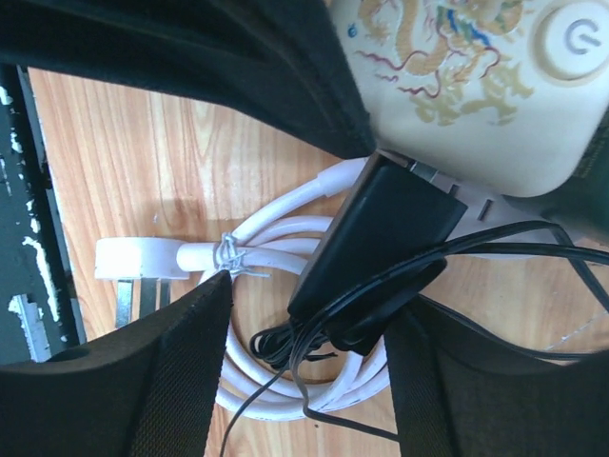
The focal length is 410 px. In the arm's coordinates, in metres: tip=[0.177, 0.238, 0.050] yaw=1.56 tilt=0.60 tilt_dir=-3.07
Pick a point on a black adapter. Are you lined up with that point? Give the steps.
Black adapter: at (400, 214)
Spot straight below the gripper: (305, 279)
Offset right in the image: about 0.028 m
Offset up in the image: about 0.034 m
Image right, in the arm's axes = (cos(yaw), sin(yaw)) = (cos(1.56), sin(1.56)) = (0.011, 1.000)
Image up, in the arm's axes = (-sin(yaw), cos(yaw)) = (-1.000, 0.011)
Move = offset right * image right + offset up * image up = 0.028 * (0.011, 1.000) + 0.034 * (-1.000, 0.011) = (-0.034, 0.028) m
New position = tip + move = (0.177, 0.238) + (-0.034, 0.028) = (0.143, 0.266) m
Length of the move = sqrt((-0.034)^2 + 0.028^2) = 0.044 m
Lined up (within 0.02 m)? 0.044 >= 0.02, so no
